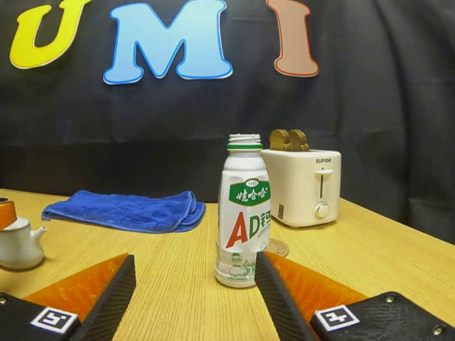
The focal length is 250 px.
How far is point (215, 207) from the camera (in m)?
0.620
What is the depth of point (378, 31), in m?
0.564
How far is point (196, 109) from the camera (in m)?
0.641
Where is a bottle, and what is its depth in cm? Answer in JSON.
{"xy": [243, 215], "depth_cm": 24.7}
